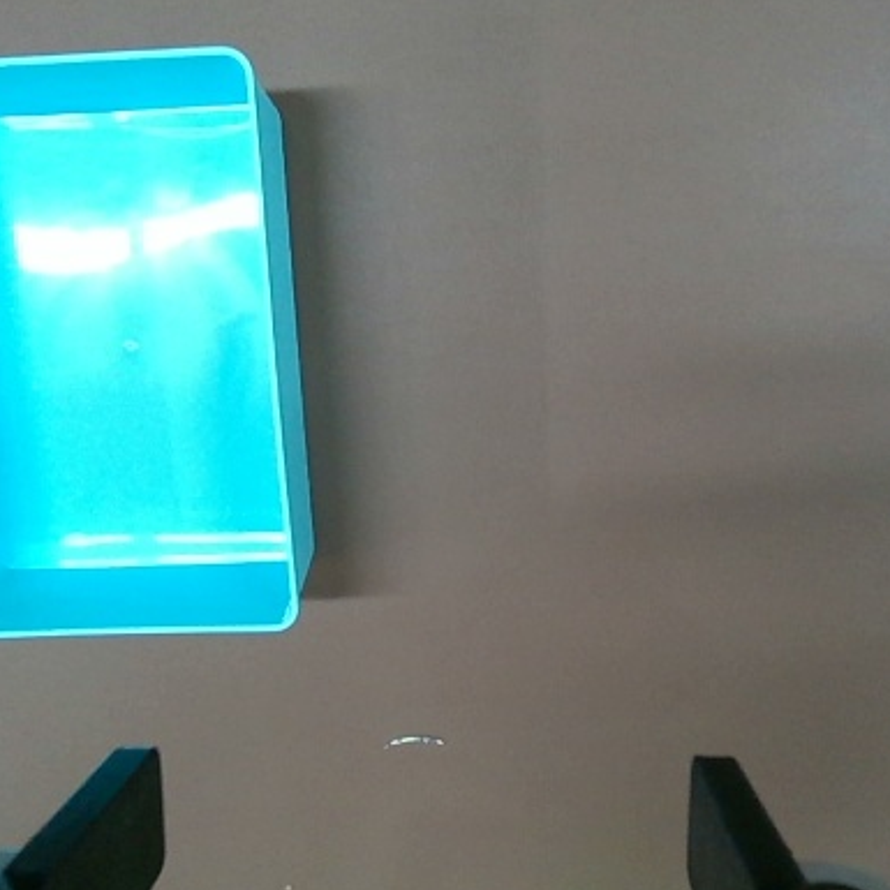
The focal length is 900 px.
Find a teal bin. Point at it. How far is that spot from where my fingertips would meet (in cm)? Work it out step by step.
Where the fingertips would meet: at (427, 806), depth ~ 16.4 cm
Teal bin: at (56, 239), depth ~ 57.6 cm
Ahead = object depth - fingertip depth = 57.6 - 16.4 = 41.2 cm
Right of the fingertips ~ -26.6 cm
Down from the fingertips ~ -21.0 cm
Distance = sqrt(ahead**2 + right**2 + down**2) = sqrt(41.2**2 + (-26.6)**2 + (-21.0)**2) = 53.3 cm
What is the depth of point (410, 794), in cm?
65.9
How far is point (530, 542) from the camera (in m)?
0.616
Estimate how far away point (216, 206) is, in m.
0.570
